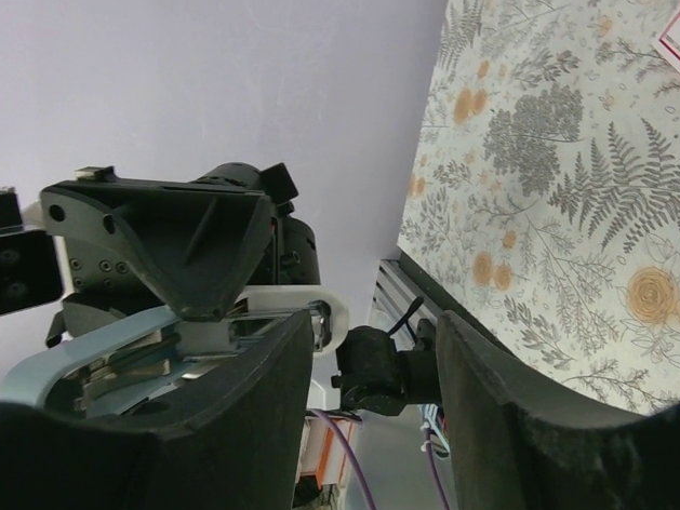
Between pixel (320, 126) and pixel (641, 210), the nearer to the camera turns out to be pixel (641, 210).
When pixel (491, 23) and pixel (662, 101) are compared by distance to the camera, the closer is pixel (662, 101).
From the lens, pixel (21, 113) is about 64.4 centimetres away.
